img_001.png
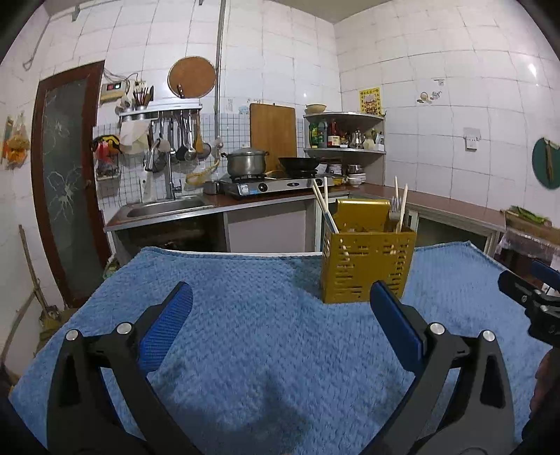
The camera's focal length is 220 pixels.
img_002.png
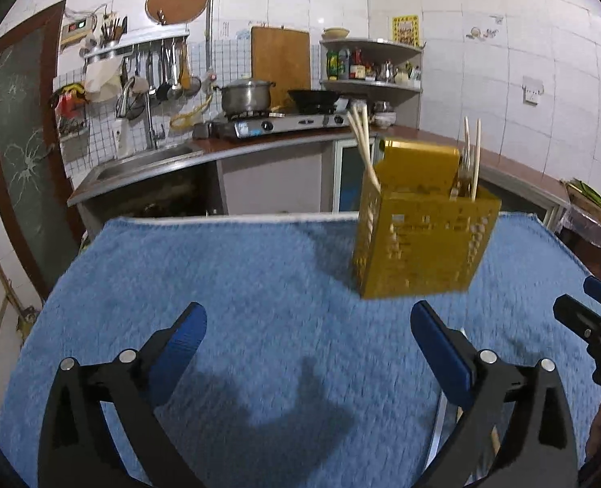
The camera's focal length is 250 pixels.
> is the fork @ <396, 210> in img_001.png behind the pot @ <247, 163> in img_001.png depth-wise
No
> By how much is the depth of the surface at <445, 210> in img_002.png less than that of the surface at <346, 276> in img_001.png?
5 inches
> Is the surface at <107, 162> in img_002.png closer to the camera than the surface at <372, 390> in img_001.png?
No
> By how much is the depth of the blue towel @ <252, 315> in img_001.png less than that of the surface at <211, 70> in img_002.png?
30 inches
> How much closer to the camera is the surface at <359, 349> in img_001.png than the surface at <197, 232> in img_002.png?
6 inches
